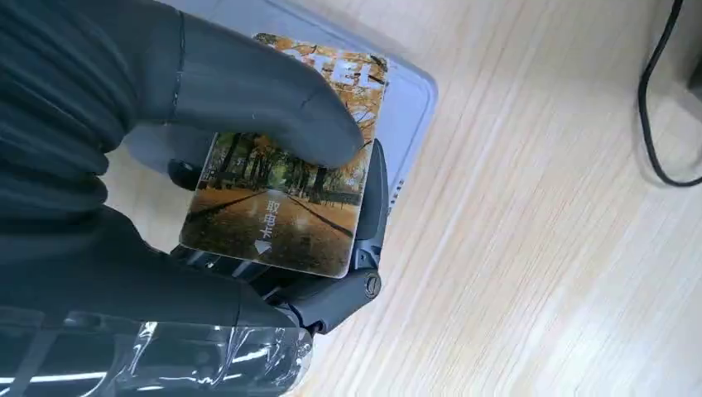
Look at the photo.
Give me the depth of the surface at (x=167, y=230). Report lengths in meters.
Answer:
The distance from the camera to the surface at (x=167, y=230) is 0.191 m.
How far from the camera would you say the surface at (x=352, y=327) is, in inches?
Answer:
The surface at (x=352, y=327) lies at roughly 8.7 in from the camera.
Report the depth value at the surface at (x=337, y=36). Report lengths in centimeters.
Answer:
The distance from the camera to the surface at (x=337, y=36) is 18.1 cm.
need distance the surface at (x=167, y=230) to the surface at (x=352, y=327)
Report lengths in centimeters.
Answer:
The direct distance between the surface at (x=167, y=230) and the surface at (x=352, y=327) works out to 12.1 cm.
